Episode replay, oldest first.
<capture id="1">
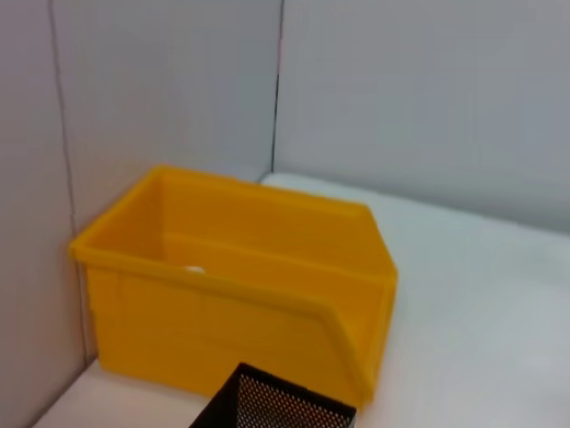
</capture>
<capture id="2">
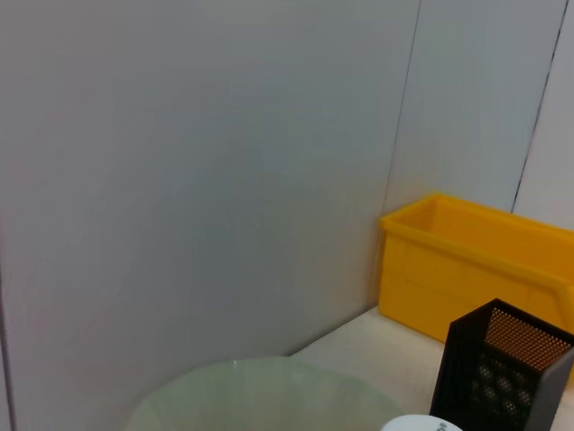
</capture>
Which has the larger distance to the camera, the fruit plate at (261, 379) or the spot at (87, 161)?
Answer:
the fruit plate at (261, 379)
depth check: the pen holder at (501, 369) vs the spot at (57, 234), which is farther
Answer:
the pen holder at (501, 369)
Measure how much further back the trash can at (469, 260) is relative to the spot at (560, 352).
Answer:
around 109 mm
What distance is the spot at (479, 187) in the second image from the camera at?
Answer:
around 788 mm
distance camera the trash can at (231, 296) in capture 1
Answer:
around 440 mm
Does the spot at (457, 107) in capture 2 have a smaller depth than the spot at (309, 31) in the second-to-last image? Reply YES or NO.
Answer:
YES
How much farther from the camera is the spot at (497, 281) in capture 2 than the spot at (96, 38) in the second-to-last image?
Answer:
80 mm
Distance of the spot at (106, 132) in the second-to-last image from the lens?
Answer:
around 482 mm
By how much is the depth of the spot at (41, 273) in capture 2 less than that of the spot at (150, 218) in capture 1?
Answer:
235 mm
